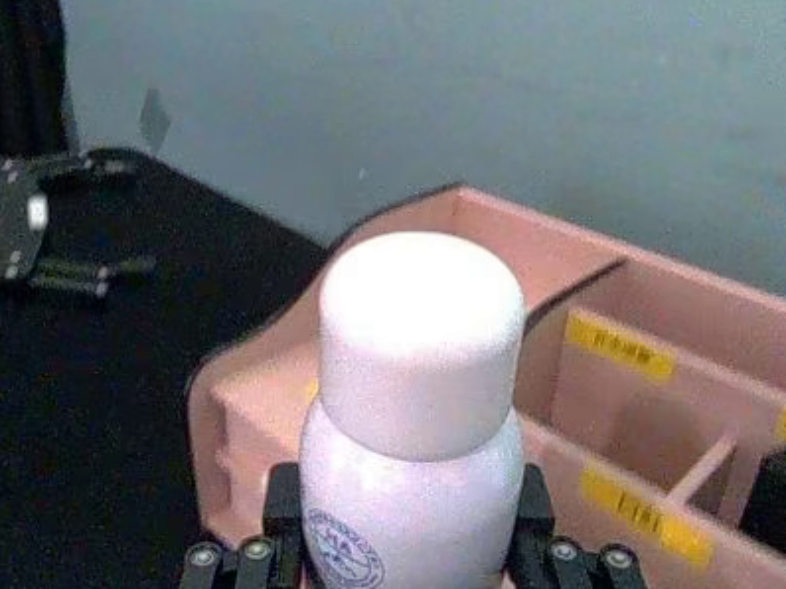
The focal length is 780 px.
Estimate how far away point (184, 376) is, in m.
0.506
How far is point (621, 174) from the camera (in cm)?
46.2
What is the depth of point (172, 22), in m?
0.782
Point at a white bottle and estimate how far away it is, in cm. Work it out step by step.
Pixel: (409, 453)
Endpoints: (301, 444), (520, 447)
Apparent size = sqrt((520 - 301)^2 + (447 - 444)^2) = 219 px
Physical size ≈ 3.7 cm
Distance = focal length * physical size / apparent size = 780 * 3.7 / 219 = 13.2 cm
